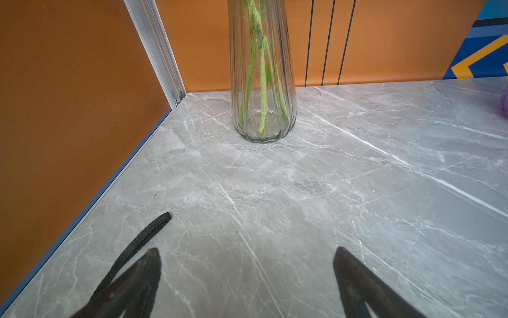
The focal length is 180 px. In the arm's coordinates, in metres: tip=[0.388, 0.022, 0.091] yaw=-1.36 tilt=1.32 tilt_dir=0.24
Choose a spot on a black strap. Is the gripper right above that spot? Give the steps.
Black strap: at (149, 232)
Spot straight below the gripper: (256, 299)
Gap right in the picture ≈ -0.112 m
Gap up in the picture ≈ 0.057 m
Picture right, in the arm's axes = (cos(yaw), sin(yaw)) = (cos(-1.36), sin(-1.36)) = (0.209, -0.978)
Picture up, in the arm's axes = (-sin(yaw), cos(yaw)) = (0.978, 0.209)
Move = gap right * picture right + gap up * picture up = -0.112 * (0.209, -0.978) + 0.057 * (0.978, 0.209) = (0.032, 0.121) m
Target = tip + move = (0.388, 0.022) + (0.032, 0.121) = (0.420, 0.143) m
Length of the move = sqrt(0.032^2 + 0.121^2) = 0.125 m
Lined up (within 0.02 m)? 0.125 >= 0.02, so no
